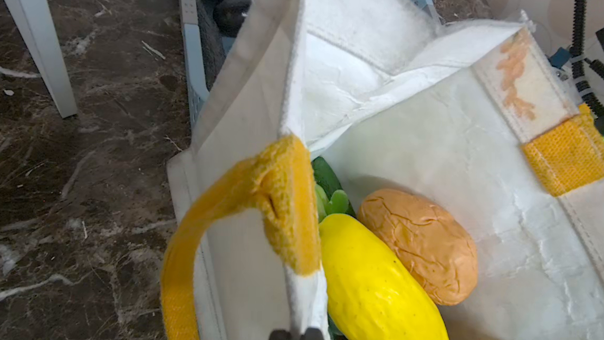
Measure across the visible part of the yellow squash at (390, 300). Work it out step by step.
Actual size ≈ 5.3 cm
Edge pixels: (346, 337), (415, 280)
Size in pixels = √((415 − 346)² + (337 − 280)²) = 89 px
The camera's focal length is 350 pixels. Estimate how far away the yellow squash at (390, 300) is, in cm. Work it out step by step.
Distance = focal length × actual size ÷ size in pixels = 350 × 5.3 ÷ 89 = 20.8 cm
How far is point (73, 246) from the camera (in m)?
0.257
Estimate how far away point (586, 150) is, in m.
0.199
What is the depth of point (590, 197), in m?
0.208
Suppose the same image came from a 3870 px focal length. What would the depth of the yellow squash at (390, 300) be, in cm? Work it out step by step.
Distance = focal length × actual size ÷ size in pixels = 3870 × 5.3 ÷ 89 = 230.5 cm
